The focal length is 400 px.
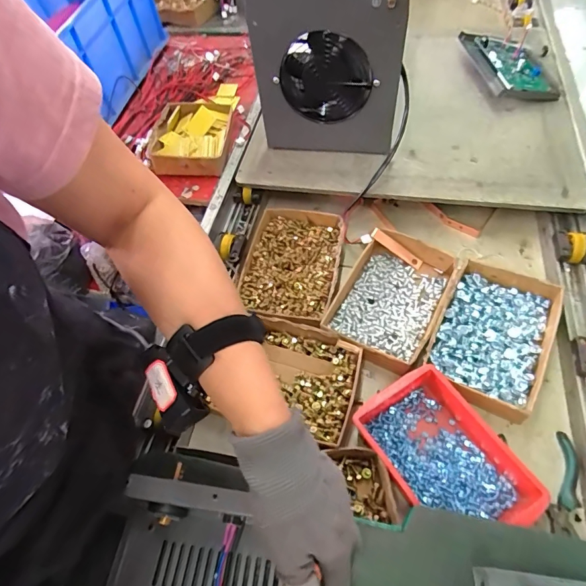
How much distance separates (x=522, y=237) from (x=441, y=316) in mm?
249

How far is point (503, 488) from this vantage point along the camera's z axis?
49.7 cm

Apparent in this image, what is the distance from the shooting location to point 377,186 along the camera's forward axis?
0.707 meters

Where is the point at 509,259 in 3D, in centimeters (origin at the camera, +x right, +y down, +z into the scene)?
(37.7, -5.8, 69.9)

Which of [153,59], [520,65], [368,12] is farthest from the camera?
[153,59]

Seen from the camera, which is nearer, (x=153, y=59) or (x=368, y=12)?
(x=368, y=12)

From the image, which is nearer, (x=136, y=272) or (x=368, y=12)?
(x=136, y=272)

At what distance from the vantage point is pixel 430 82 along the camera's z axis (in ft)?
2.922

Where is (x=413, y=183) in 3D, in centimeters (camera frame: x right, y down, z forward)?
(21.5, -19.5, 71.5)

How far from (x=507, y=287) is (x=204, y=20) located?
41.74 inches

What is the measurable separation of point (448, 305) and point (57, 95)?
21.77 inches

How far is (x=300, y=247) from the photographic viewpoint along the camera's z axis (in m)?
0.723

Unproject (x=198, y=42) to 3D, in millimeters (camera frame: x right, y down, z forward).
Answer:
(-248, -660, 1057)

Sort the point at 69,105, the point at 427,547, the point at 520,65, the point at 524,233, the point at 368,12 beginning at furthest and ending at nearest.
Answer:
the point at 520,65, the point at 524,233, the point at 368,12, the point at 427,547, the point at 69,105

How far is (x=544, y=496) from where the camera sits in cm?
44.6

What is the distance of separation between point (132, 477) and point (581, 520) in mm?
512

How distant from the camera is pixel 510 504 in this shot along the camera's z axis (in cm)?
48.8

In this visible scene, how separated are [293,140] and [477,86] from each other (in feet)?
1.363

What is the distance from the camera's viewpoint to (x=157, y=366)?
32.4 cm

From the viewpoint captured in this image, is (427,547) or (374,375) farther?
(374,375)

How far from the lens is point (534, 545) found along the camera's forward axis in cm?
39.5

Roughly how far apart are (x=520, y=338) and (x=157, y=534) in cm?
54.4

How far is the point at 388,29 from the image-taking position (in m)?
0.572
